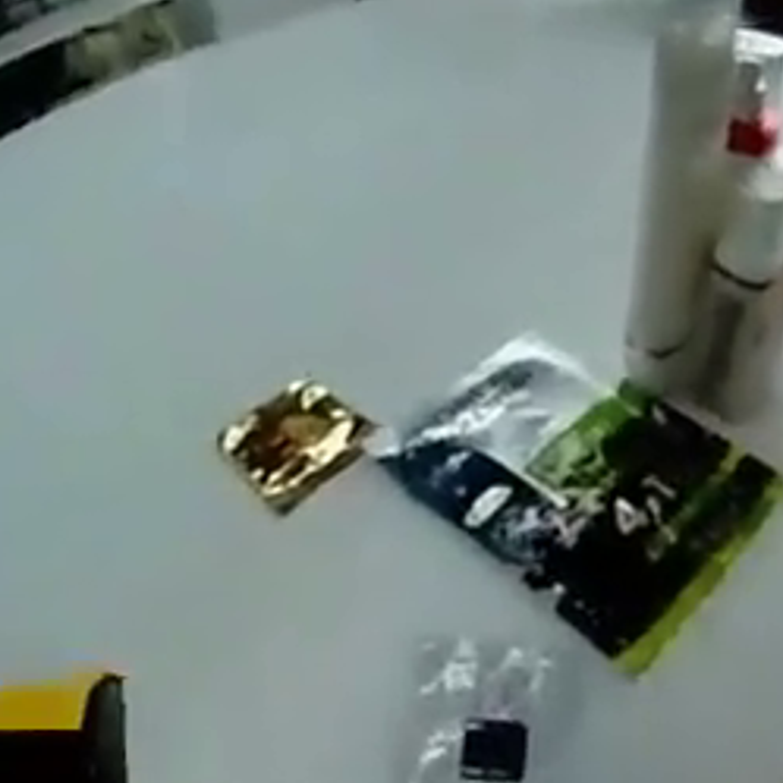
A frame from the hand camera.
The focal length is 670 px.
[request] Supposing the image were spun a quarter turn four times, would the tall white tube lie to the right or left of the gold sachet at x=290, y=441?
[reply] right
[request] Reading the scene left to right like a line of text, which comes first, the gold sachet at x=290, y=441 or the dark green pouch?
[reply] the gold sachet
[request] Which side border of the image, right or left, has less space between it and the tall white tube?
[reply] right
